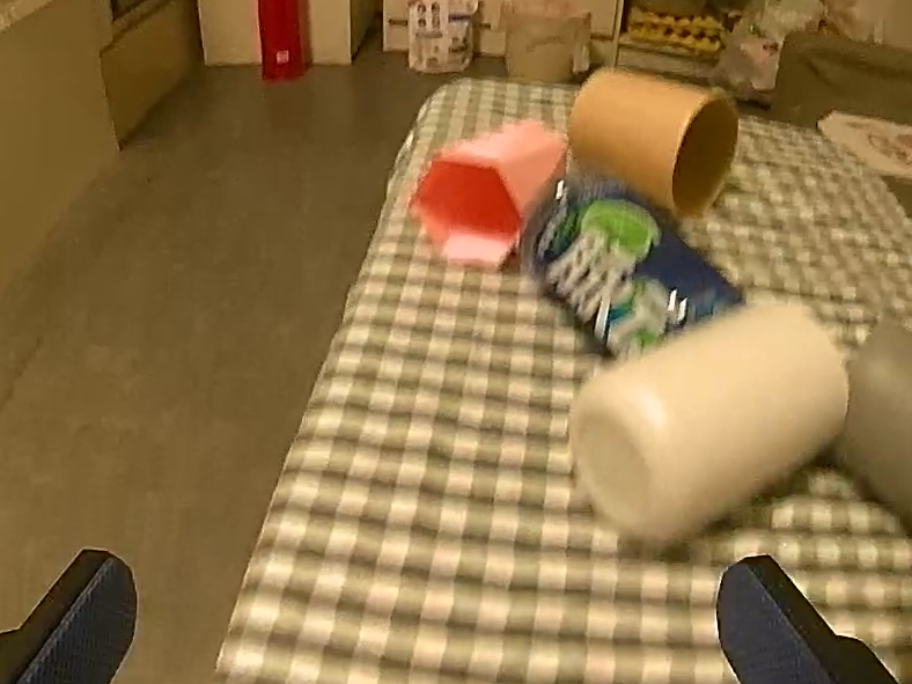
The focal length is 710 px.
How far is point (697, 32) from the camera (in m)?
1.923
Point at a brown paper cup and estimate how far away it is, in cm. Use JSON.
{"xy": [654, 139], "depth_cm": 39.9}
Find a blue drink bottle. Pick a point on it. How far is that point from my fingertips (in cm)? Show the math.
Where the fingertips would meet: at (423, 542), depth ≈ 13.1 cm
Blue drink bottle: at (619, 272), depth ≈ 29.8 cm
Forward = object depth − fingertip depth = 29.8 − 13.1 = 16.7 cm
Right of the fingertips ≈ 8.4 cm
Down from the fingertips ≈ -7.1 cm
Total distance = √(forward² + right² + down²) = √(16.7² + 8.4² + (-7.1)²) = 20.0 cm
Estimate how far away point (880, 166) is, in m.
0.965
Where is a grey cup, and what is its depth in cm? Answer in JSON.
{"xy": [909, 434], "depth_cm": 24.1}
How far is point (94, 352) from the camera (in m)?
1.067
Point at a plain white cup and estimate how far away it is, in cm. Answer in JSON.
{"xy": [706, 423], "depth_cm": 23.1}
